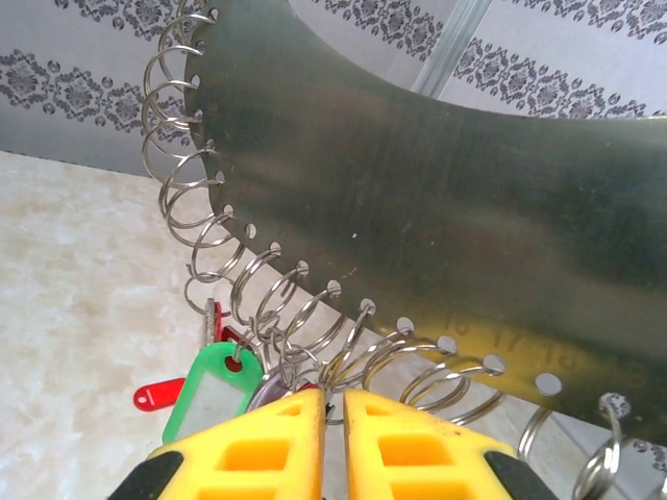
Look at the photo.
**Question:** Depth of point [276, 433] from the viewer in millimetres? Format: JSON
**Answer:** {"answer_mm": 70}

**Question:** If I'm looking through this camera, how far away is point [505, 259] in millimetres? Format: JSON
**Answer:** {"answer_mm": 76}

**Question:** depth from camera for point [398, 72]
Report lengths in millimetres. Format: JSON
**Answer:** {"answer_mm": 744}

**Question:** Depth-wise, which is further back, point [423, 426] or point [134, 416]? Format: JSON
**Answer:** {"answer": "point [134, 416]"}

**Question:** Of point [353, 445] and point [618, 61], which is a longer way from the camera? Format: JSON
**Answer:** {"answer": "point [618, 61]"}

